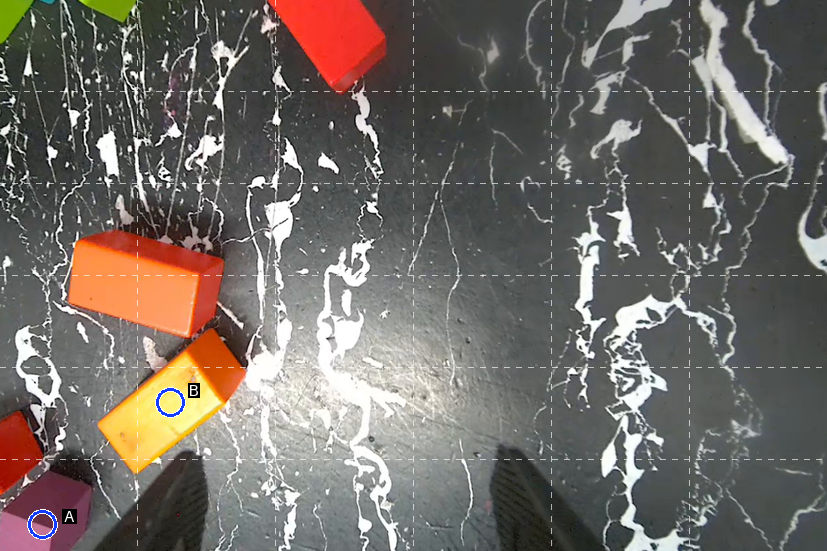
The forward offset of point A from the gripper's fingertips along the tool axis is 2.9 inches.
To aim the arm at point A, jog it 6.2 inches left and 5.6 inches down.
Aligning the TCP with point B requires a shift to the left.
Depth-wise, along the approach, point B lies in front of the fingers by 3.4 inches.
